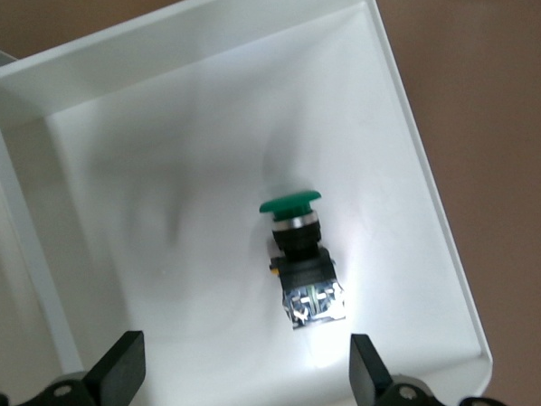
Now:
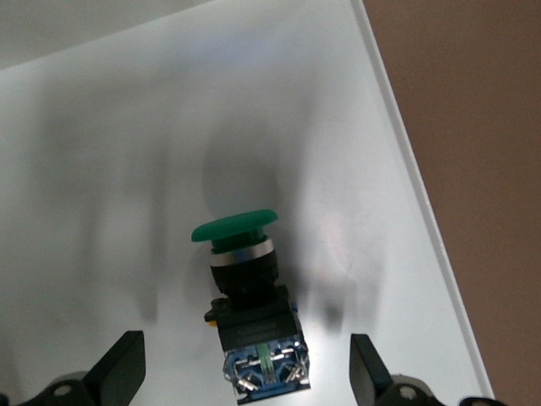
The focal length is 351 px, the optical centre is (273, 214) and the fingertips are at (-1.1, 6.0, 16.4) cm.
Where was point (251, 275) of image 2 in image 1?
[302, 237]
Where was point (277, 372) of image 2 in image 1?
[321, 306]
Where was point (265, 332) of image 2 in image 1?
[313, 277]
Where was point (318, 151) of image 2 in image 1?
[351, 147]
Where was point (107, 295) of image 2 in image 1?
[194, 253]
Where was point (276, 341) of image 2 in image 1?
[320, 283]
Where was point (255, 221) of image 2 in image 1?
[305, 199]
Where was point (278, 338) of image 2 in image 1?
[322, 282]
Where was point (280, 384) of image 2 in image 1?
[324, 315]
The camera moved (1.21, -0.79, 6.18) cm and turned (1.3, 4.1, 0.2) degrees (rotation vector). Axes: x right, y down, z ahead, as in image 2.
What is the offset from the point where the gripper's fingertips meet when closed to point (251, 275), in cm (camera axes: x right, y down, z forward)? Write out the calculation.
Same point in image 1: (302, 237)
Lens distortion: small
With the camera's turn undone = (302, 237) rotated by (-1.3, -4.1, -0.2) degrees = (277, 245)
Parallax in y = 245 − 275 = -30 px
Pixels from centre = 245 − 214 = 31 px
Depth = (focal length × move down − pixels from centre × move ahead) / parallax = (351 × (-0.79) − 31 × 6.18) / (-30) = (-277.29 − 191.58) / (-30) = -468.87 / (-30) = 15.6 cm
Right of the camera = (x − centre x) × depth / focal length = (251 − 273) × 15.6 / 351 = -1.0 cm
Down from the camera = (y − centre y) × depth / focal length = (275 − 214) × 15.6 / 351 = 2.7 cm
Offset = (right, down, depth) − fingertips = (-1.0, 2.7, 15.6) − (-1.1, 6.0, 16.4) = (0.1, -3.3, -0.8) cm
Would closing now pinch that exact spot? no
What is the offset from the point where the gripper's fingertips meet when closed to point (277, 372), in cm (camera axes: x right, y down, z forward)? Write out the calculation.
Same point in image 1: (321, 306)
Lens distortion: small
With the camera's turn undone = (321, 306) rotated by (-1.3, -4.1, -0.2) degrees = (296, 314)
Parallax in y = 314 − 372 = -58 px
Pixels from centre = 314 − 214 = 100 px
Depth = (focal length × move down − pixels from centre × move ahead) / parallax = (351 × (-0.79) − 100 × 6.18) / (-58) = (-277.29 − 618) / (-58) = -895.29 / (-58) = 15.4 cm
Right of the camera = (x − centre x) × depth / focal length = (277 − 273) × 15.4 / 351 = 0.2 cm
Down from the camera = (y − centre y) × depth / focal length = (372 − 214) × 15.4 / 351 = 6.9 cm
Offset = (right, down, depth) − fingertips = (0.2, 6.9, 15.4) − (-1.1, 6.0, 16.4) = (1.3, 0.9, -1.0) cm
Would closing now pinch that exact spot? yes
